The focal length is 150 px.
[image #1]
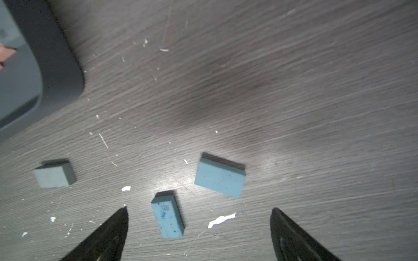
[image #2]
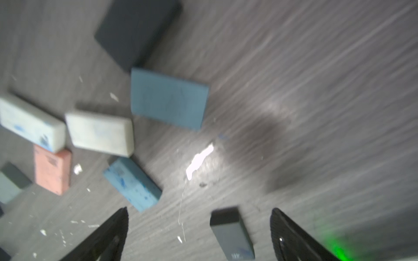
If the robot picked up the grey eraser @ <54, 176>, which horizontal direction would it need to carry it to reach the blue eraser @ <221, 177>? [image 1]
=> right
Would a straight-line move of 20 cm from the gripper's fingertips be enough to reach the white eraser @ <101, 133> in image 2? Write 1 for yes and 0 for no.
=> 1
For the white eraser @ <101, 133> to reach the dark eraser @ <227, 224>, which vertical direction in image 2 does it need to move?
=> down
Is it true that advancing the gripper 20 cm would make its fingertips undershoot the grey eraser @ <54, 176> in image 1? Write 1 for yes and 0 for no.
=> 0
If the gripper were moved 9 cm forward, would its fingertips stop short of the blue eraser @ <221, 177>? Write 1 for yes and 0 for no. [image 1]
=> 0
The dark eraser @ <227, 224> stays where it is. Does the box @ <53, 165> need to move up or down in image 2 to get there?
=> down
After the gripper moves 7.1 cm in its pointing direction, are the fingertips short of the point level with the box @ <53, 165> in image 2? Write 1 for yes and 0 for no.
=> 0
